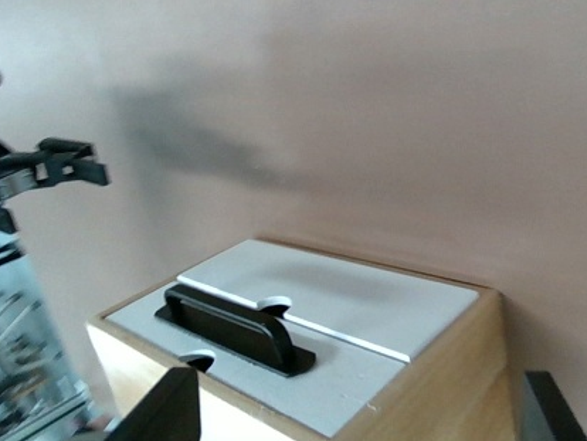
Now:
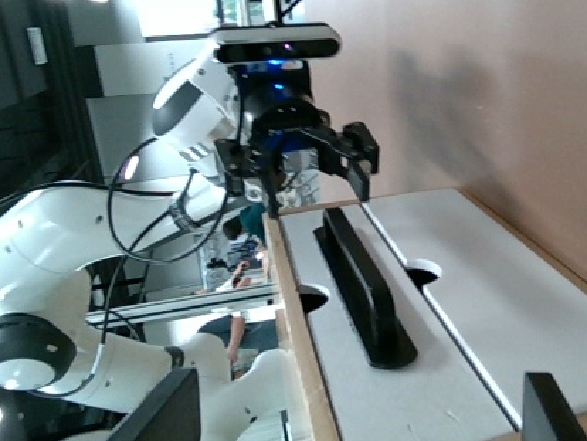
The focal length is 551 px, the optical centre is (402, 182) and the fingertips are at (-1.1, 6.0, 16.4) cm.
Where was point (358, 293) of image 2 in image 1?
[246, 335]
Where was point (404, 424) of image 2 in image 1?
[338, 396]
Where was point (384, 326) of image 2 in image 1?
[285, 345]
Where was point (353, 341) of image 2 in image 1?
[261, 370]
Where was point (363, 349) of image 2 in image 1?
[274, 370]
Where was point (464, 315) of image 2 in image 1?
[328, 319]
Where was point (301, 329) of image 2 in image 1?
[211, 383]
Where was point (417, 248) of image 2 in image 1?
[259, 291]
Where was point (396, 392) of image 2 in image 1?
[317, 382]
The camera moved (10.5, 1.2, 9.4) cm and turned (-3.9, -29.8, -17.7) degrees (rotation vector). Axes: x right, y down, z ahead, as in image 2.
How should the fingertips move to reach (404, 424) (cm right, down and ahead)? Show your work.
In image 1: (338, 396)
Lens distortion: small
With the camera's turn undone = (338, 396) rotated by (3.9, 29.8, 17.7) degrees = (570, 378)
Parallax in x = 570 - 404 = 166 px
Pixels from centre = 570 - 402 = 168 px
Depth = (focal length × move right - pixels from centre × move ahead) / parallax = (551 × 10.5 - 168 × 9.4) / 166 = (5785.5 - 1579.2) / 166 = 4206.3 / 166 = 25.3 cm
Right of the camera = (x - centre x) × depth / focal length = (404 - 402) × 25.3 / 551 = 0.1 cm
Down from the camera = (y - centre y) × depth / focal length = (424 - 182) × 25.3 / 551 = 11.1 cm
From the fingertips = (right, down, depth) - fingertips = (0.1, 11.1, 25.3) - (-1.1, 6.0, 16.4) = (1.2, 5.1, 8.9) cm
Would the fingertips close on that exact spot? no
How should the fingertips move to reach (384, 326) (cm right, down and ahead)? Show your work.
In image 1: (285, 345)
Lens distortion: small
With the camera's turn undone = (285, 345) rotated by (3.9, 29.8, 17.7) degrees = (535, 308)
Parallax in x = 535 - 384 = 151 px
Pixels from centre = 535 - 402 = 133 px
Depth = (focal length × move right - pixels from centre × move ahead) / parallax = (551 × 10.5 - 133 × 9.4) / 151 = (5785.5 - 1250.2) / 151 = 4535.3 / 151 = 30.0 cm
Right of the camera = (x - centre x) × depth / focal length = (384 - 402) × 30.0 / 551 = -1.0 cm
Down from the camera = (y - centre y) × depth / focal length = (326 - 182) × 30.0 / 551 = 7.8 cm
From the fingertips = (right, down, depth) - fingertips = (-1.0, 7.8, 30.0) - (-1.1, 6.0, 16.4) = (0.1, 1.8, 13.6) cm
Would the fingertips close on that exact spot? no
